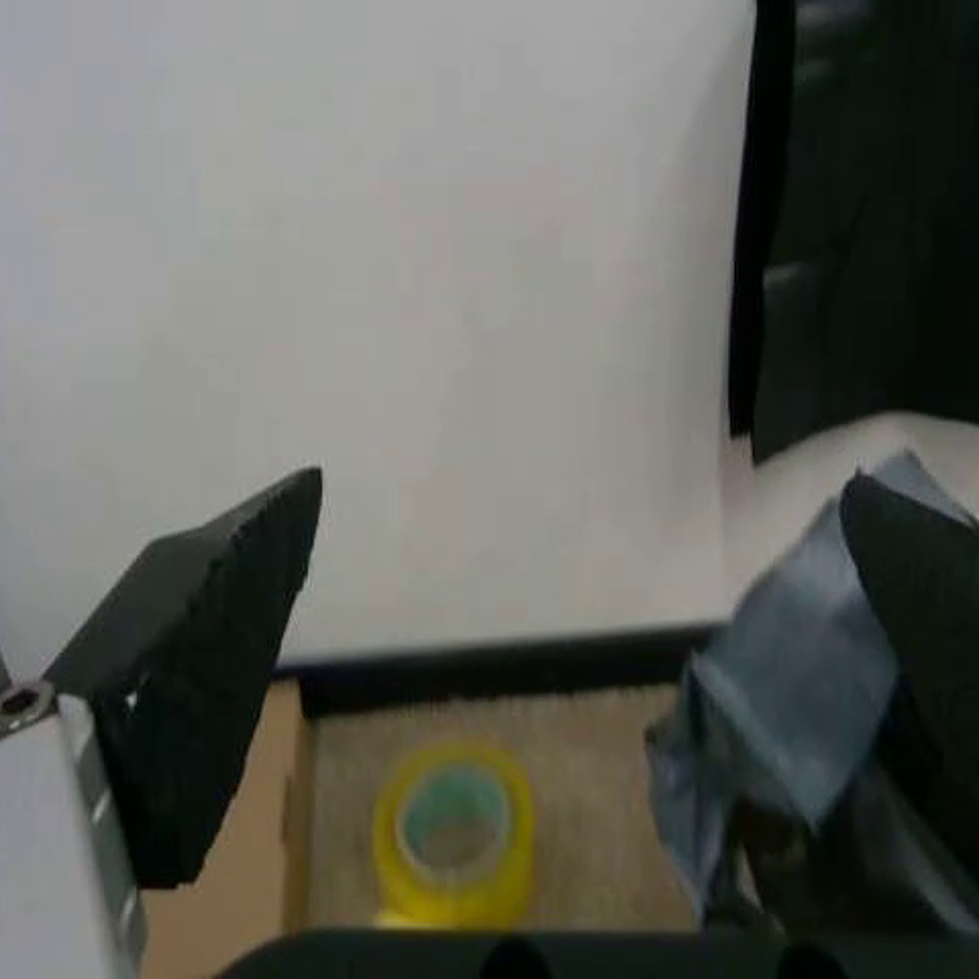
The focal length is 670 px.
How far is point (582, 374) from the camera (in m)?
0.526
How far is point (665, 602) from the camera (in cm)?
61.8
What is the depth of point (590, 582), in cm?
60.0
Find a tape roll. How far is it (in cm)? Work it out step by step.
Position in the image: (453, 814)
Endpoints: (374, 835), (533, 835)
Size in pixels = 533 − 374 = 159 px
Actual size ≈ 11.9 cm
Depth = focal length × actual size / size in pixels = 670 × 11.9 / 159 = 50.1 cm
